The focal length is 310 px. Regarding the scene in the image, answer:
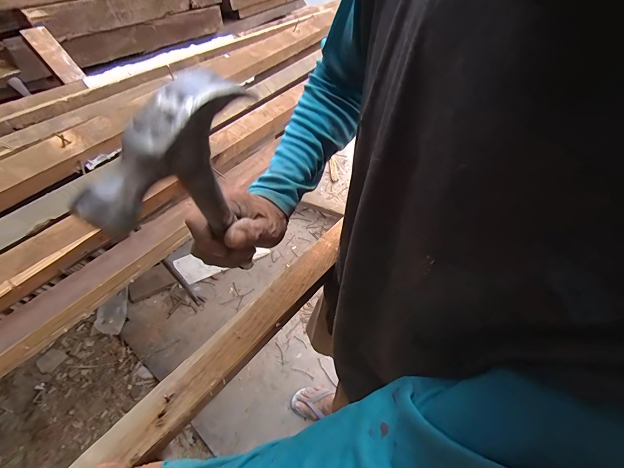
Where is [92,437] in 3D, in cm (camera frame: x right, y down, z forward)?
(-72.4, 67.0, 102.8)

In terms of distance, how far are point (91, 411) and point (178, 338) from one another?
351 mm

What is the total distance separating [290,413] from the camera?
1.065 meters

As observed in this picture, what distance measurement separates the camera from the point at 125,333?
1.265 metres

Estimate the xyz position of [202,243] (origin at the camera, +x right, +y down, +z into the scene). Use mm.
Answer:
(-100, 8, 284)

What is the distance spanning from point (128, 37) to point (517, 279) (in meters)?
1.297

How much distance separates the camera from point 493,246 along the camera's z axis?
0.161m

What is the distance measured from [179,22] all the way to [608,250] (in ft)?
4.572

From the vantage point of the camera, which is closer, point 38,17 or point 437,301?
point 437,301

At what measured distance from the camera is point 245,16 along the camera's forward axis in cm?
136.4

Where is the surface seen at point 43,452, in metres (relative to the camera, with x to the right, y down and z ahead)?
(-0.872, 0.710, 1.010)

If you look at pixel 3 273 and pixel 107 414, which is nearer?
pixel 3 273

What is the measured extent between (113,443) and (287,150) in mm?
414

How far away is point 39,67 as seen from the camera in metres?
0.881

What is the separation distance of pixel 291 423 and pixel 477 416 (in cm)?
101.6

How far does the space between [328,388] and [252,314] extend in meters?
0.773

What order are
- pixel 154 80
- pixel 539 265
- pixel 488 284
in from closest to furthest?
pixel 539 265
pixel 488 284
pixel 154 80

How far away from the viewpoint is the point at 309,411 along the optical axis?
1.066 m

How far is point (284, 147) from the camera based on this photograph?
1.294 ft

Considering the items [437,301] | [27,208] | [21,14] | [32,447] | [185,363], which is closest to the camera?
[437,301]

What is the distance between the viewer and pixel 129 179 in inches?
5.22

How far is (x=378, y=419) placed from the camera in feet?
0.838

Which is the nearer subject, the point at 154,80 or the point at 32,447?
the point at 154,80
